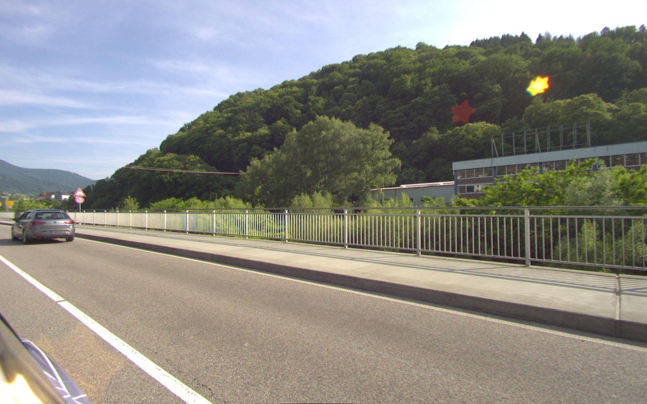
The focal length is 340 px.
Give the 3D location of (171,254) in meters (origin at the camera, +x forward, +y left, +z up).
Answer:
(10.86, 4.76, -1.67)

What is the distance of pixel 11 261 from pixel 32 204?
45670mm

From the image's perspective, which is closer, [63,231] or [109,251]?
[109,251]

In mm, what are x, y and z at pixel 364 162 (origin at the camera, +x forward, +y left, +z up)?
(78997, -10849, 8787)

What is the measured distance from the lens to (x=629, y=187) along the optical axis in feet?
83.0

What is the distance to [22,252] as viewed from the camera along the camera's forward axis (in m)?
11.8

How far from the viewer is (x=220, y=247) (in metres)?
10.9

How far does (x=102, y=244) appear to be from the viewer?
14.5 m

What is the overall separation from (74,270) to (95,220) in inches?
806

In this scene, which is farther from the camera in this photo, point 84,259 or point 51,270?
point 84,259

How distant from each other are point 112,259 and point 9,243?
9.06m

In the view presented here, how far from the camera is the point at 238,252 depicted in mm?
9739

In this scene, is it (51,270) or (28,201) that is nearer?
(51,270)

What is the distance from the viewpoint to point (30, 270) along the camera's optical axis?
26.9ft

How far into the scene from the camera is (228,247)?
10.9 meters

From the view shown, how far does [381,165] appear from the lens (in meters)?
78.7

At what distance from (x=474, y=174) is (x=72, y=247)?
2119 inches

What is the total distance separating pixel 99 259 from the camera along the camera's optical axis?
32.4 feet

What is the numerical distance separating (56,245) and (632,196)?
3859 centimetres

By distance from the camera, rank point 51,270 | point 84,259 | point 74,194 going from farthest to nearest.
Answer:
point 74,194, point 84,259, point 51,270

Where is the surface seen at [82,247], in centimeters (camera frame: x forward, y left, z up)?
(1326, 933, -180)

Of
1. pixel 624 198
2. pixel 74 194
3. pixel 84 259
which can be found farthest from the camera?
pixel 74 194

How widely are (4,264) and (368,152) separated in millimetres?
73118
